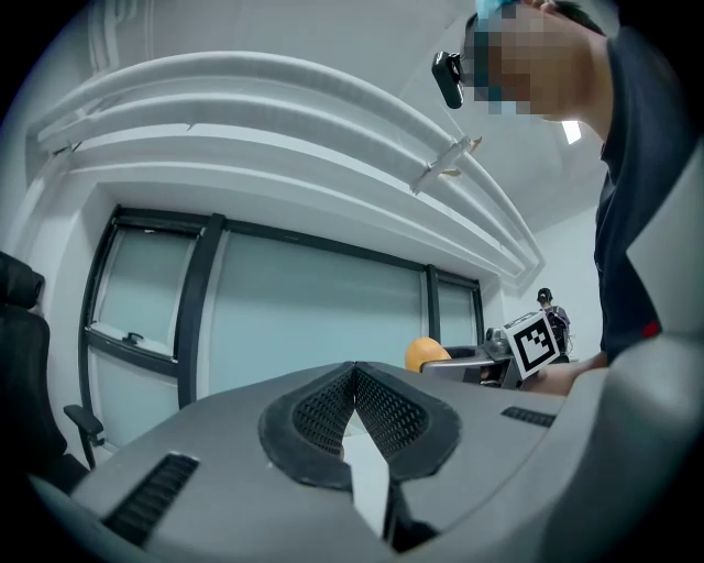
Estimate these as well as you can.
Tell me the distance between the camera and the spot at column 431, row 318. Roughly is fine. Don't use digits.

One hundred thirty-four centimetres

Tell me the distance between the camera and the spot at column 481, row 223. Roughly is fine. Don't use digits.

One hundred twelve centimetres

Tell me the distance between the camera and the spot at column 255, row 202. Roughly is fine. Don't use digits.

Seventy-six centimetres

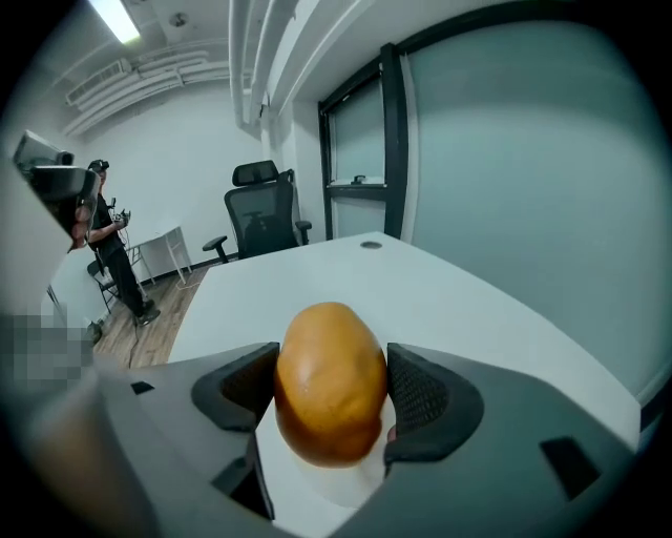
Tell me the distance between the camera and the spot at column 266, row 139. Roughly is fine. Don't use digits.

One hundred fifty-eight centimetres

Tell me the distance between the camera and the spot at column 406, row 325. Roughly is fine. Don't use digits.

Twenty-two centimetres

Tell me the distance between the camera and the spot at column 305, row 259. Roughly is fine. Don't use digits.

Forty-four centimetres

